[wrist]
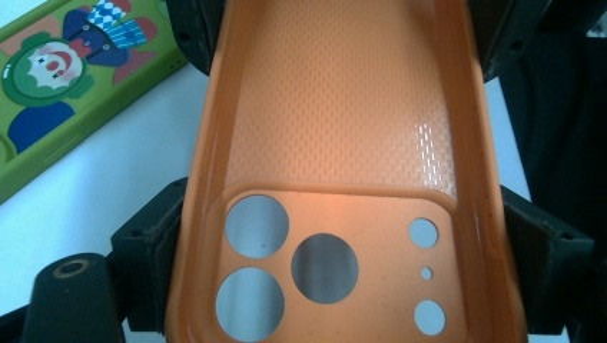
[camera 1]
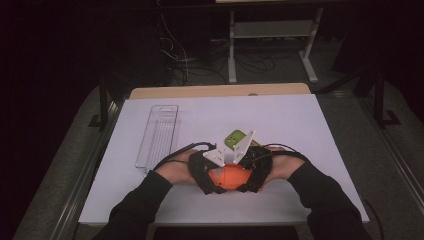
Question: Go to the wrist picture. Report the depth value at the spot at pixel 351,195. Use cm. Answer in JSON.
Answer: {"result_cm": 7.0}

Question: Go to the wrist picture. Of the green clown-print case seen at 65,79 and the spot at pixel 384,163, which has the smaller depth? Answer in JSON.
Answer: {"result": "spot at pixel 384,163"}

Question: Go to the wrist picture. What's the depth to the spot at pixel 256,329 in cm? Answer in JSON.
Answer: {"result_cm": 12.6}

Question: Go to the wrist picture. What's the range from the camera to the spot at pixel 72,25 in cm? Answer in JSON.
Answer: {"result_cm": 16.0}

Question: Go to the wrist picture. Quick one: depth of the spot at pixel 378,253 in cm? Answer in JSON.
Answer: {"result_cm": 6.5}

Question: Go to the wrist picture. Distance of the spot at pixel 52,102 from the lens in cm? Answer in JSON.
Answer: {"result_cm": 14.5}

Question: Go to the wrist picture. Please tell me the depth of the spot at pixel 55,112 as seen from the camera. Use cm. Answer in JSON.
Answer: {"result_cm": 14.4}

